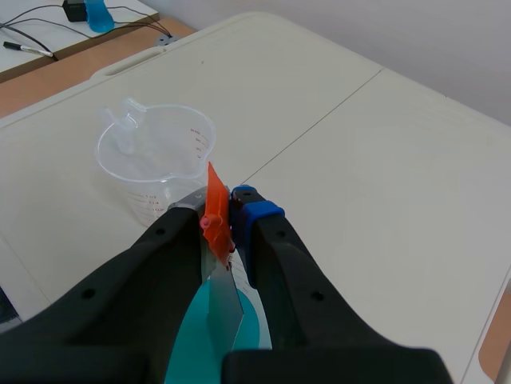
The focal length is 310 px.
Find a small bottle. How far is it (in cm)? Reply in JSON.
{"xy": [100, 20], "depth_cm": 86.6}
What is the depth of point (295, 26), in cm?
54.1
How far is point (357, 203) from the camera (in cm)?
32.8
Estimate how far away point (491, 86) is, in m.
0.511
